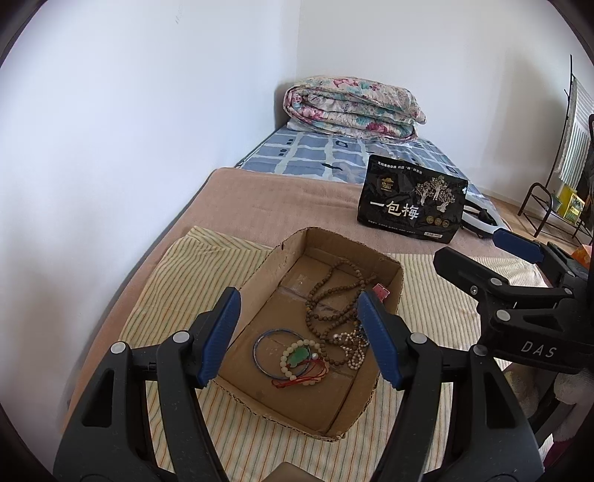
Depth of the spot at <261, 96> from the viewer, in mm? 820
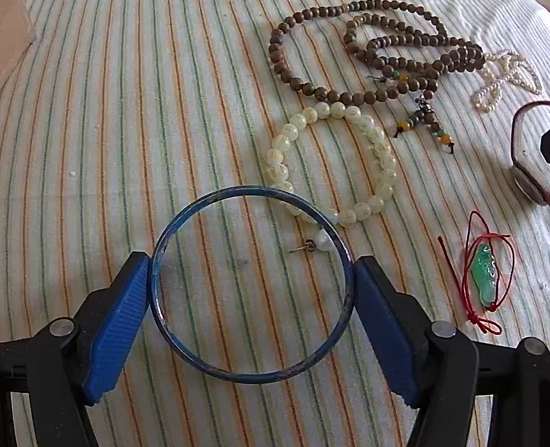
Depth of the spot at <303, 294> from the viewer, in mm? 128
